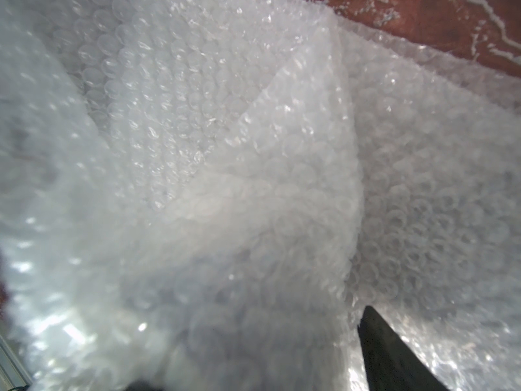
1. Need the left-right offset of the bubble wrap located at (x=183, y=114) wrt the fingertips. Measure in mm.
About 57 millimeters left.
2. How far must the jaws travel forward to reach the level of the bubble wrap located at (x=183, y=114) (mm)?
Something like 63 millimeters.
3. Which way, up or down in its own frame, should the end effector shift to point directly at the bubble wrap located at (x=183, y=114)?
It's up in the gripper's frame.
